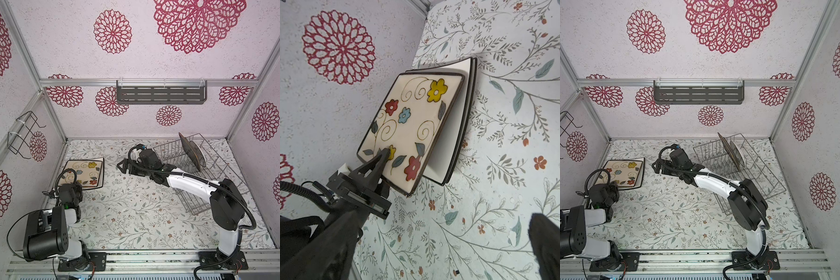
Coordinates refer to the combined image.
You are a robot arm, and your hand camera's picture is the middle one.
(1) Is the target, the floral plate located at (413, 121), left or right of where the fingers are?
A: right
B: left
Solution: B
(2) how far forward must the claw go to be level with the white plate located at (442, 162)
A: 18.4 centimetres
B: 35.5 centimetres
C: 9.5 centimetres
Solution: A
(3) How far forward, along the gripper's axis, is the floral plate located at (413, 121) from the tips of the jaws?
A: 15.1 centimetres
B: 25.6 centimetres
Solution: B
